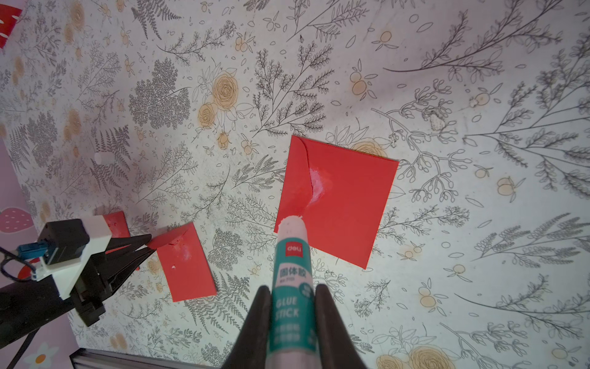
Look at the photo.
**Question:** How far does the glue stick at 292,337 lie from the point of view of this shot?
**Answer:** 7.0cm or so.

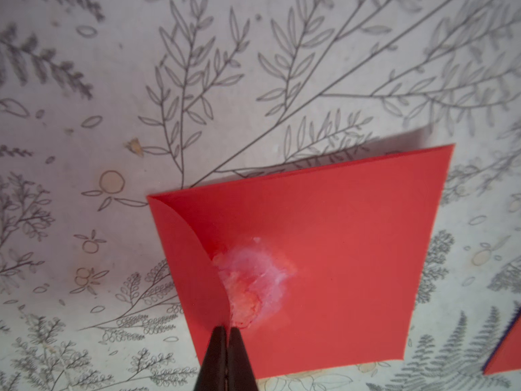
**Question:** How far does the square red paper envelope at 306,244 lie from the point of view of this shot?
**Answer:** 9.3cm or so.

